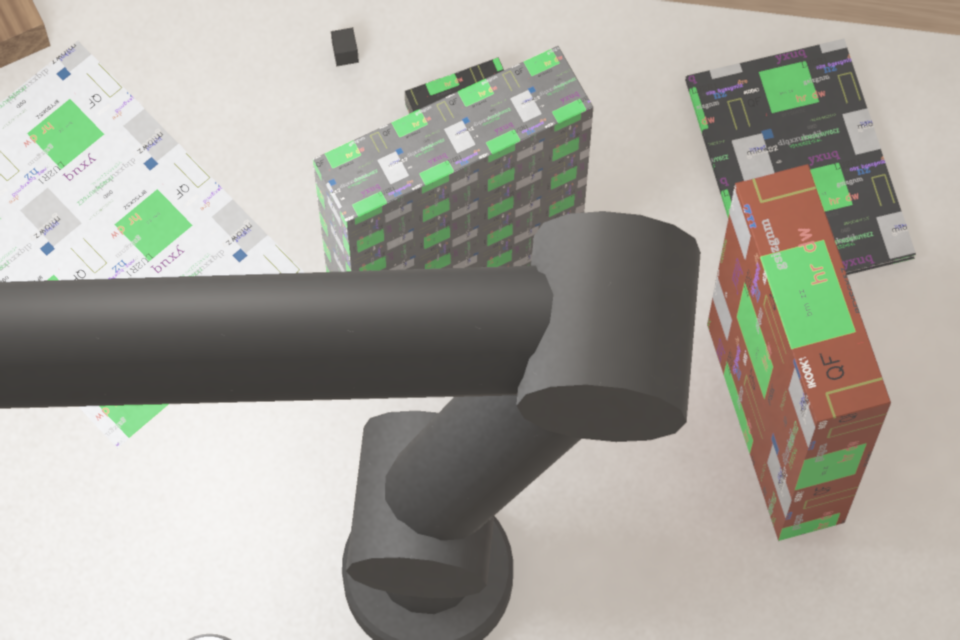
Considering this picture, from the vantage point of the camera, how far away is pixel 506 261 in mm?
2436

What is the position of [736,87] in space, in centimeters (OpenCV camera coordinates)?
(21.3, -19.3, 256.0)

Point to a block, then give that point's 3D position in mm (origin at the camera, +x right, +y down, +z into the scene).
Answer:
[344,46], at (-113, -227, 2556)

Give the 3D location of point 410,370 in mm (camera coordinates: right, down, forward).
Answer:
(-42, 30, 1839)

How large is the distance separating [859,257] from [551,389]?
751 millimetres

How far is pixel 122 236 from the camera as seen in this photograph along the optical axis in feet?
8.27

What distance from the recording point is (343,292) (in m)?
1.85

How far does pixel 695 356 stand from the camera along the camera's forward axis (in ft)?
8.16

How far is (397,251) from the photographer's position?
2303 mm

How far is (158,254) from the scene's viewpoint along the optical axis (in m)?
2.52

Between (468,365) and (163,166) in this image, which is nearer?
(468,365)

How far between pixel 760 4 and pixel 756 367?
114.4cm

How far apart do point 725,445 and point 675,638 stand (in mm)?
165

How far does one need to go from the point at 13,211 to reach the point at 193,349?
2.382ft

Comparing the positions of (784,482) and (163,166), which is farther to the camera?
(163,166)

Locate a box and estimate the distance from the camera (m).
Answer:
(795, 353), 2.176 m

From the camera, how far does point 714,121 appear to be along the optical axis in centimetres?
254.9

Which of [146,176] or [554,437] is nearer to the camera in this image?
[554,437]

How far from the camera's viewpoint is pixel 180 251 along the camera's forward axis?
2.52 metres
